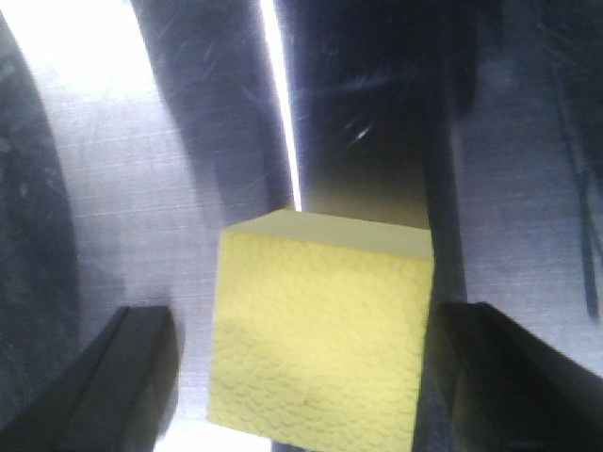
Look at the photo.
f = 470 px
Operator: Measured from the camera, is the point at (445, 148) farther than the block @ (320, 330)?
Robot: Yes
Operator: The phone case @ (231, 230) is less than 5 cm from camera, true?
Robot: Not found
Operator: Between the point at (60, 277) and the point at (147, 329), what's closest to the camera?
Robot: The point at (147, 329)
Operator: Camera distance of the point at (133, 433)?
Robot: 7.8 cm
